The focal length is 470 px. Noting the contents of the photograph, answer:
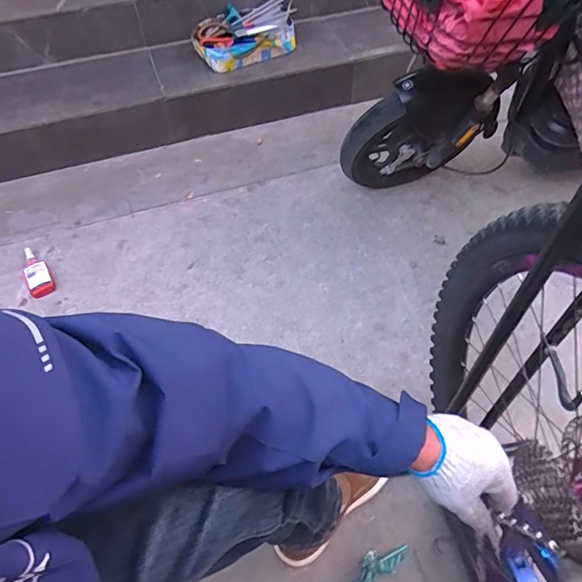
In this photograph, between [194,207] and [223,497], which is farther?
[194,207]

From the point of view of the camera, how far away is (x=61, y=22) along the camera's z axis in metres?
1.320

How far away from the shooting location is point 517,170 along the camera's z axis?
1242 millimetres

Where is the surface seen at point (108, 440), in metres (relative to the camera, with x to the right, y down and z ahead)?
(-0.103, 0.085, 0.270)

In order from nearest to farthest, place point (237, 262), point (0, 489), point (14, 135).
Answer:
point (0, 489), point (237, 262), point (14, 135)

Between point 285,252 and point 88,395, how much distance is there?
0.932 metres

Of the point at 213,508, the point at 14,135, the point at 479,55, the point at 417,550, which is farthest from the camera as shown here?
the point at 14,135

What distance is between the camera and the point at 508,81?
87.9 cm

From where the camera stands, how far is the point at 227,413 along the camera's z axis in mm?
321

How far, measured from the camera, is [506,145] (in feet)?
3.732

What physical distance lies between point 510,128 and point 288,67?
2.129 ft

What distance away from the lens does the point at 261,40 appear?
1.320m

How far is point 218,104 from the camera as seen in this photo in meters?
1.374

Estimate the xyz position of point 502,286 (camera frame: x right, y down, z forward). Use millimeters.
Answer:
(287, -7, 632)

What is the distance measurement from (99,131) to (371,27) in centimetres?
87.5

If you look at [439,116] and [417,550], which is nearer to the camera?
[417,550]

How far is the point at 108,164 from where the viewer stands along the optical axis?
1.400 meters

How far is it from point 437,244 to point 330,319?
0.342 m

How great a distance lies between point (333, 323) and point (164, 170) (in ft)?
2.343

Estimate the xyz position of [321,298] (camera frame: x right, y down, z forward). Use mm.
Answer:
(71, 16, 1097)

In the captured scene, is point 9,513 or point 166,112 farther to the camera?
point 166,112

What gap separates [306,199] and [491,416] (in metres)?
0.738

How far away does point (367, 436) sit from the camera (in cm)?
40.2
